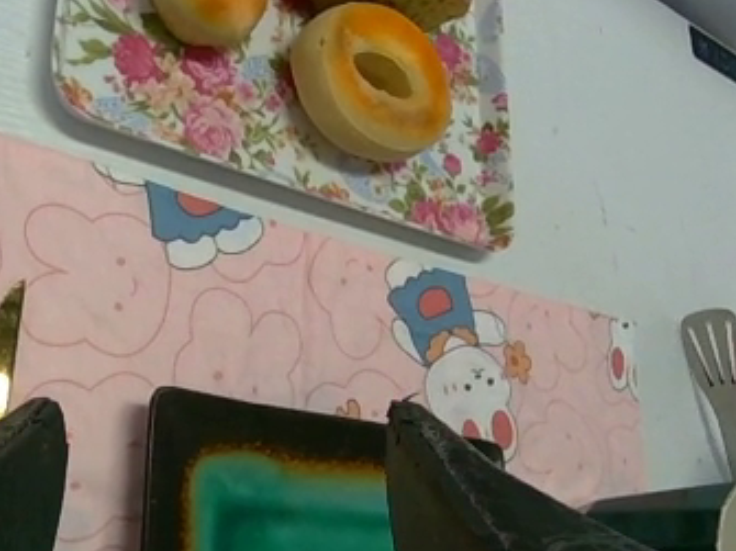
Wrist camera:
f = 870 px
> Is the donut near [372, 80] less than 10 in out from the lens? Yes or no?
no
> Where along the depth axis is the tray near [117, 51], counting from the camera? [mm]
Close to 397 mm.
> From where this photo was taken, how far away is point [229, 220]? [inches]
Estimated at 16.4 in.
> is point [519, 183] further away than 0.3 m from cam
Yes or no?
yes
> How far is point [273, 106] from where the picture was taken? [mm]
Point [273, 106] sits about 453 mm away.
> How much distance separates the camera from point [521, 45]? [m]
0.629 m or so.
